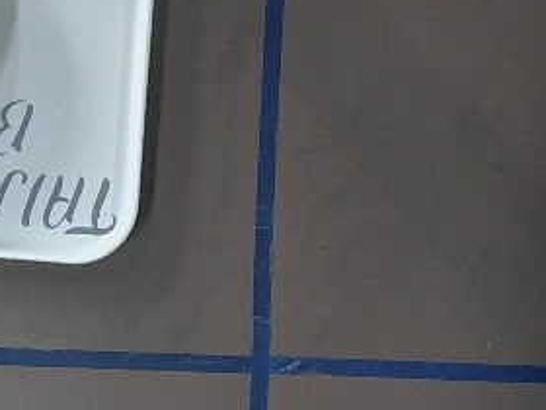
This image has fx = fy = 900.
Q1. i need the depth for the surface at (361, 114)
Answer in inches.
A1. 19.9 in

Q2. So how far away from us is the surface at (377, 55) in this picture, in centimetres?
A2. 50.6 cm

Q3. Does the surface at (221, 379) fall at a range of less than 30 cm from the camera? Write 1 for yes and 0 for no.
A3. 0

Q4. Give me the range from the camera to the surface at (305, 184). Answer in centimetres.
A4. 50.2 cm

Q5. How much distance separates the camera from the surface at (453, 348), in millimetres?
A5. 509 mm

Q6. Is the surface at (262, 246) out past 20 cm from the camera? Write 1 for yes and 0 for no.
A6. 1

